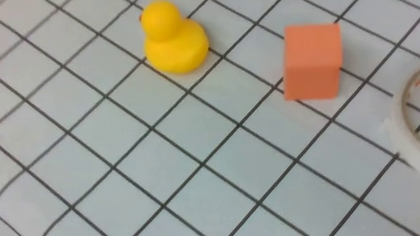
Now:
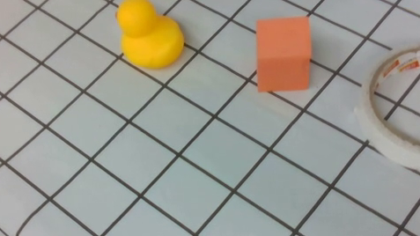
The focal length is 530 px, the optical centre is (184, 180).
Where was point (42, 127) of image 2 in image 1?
[64, 132]
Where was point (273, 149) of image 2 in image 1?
[299, 160]
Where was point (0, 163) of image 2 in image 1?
[22, 169]
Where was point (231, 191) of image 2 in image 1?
[256, 203]
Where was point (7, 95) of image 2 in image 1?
[28, 99]
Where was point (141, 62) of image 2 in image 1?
[164, 66]
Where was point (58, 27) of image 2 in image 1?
[80, 29]
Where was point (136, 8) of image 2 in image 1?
[160, 11]
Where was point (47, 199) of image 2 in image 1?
[69, 207]
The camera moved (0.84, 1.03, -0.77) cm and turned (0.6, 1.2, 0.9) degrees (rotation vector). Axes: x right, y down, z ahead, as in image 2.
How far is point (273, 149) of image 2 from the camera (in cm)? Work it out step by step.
Match in image 1: (299, 160)
Lens distortion: small
Without the rotation = (299, 160) rotated by (-0.6, -1.2, -0.9) degrees = (287, 164)
Shift in y = 164 - 149 = 15 px
Pixels from centre = 164 - 180 = -16 px
Depth = (focal length * move down - pixels from centre * move ahead) / shift = (530 * 1.03 - (-16) * (-0.77)) / 15 = (545.9 - 12.32) / 15 = 533.58 / 15 = 35.6 cm
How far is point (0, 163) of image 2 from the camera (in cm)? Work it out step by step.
Match in image 1: (22, 169)
Lens distortion: small
Without the rotation = (22, 169) rotated by (-0.6, -1.2, -0.9) degrees = (10, 177)
Shift in y = 177 - 163 = 14 px
Pixels from centre = 177 - 180 = -3 px
Depth = (focal length * move down - pixels from centre * move ahead) / shift = (530 * 1.03 - (-3) * (-0.77)) / 14 = (545.9 - 2.31) / 14 = 543.59 / 14 = 38.8 cm
